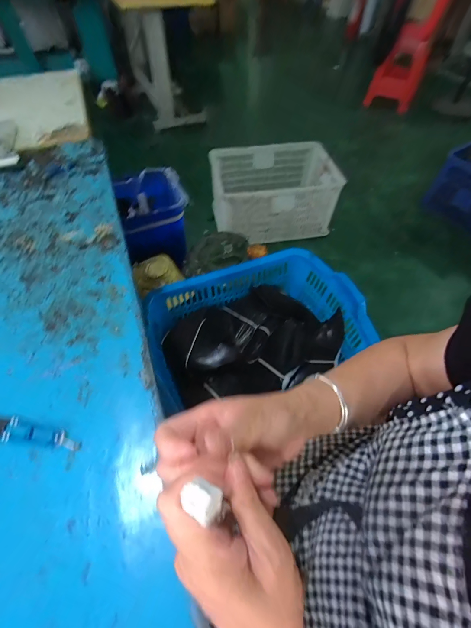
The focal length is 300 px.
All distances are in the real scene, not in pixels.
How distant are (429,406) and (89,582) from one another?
0.342m

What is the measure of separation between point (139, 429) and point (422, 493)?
0.919 feet

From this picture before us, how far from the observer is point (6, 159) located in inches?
24.62

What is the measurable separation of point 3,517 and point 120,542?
0.395 ft

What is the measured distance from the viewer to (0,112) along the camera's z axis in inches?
34.62

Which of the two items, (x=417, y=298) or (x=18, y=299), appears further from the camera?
(x=417, y=298)

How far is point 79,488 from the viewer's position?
314 millimetres

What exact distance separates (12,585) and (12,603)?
0.043 feet

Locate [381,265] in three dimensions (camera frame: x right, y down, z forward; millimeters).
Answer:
(808, -270, 1645)

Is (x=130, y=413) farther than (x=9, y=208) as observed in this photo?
No

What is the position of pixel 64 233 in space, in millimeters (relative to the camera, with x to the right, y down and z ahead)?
(-308, -146, 536)

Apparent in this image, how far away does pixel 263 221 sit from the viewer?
5.234 feet

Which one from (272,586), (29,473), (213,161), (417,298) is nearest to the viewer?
(272,586)

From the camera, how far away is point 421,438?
0.221 meters

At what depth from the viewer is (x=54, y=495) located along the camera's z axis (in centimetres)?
30.9

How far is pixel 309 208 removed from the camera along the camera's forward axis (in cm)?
158.5

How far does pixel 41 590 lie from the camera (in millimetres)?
266

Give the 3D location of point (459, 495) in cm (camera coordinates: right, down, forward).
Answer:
(13.2, 10.7, 17.5)

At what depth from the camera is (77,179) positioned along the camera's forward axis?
0.633 m

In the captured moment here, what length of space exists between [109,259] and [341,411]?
1.379ft

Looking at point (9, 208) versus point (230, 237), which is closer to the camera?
point (9, 208)

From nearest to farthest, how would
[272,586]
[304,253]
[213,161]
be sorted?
1. [272,586]
2. [304,253]
3. [213,161]

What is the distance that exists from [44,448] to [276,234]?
5.042 ft
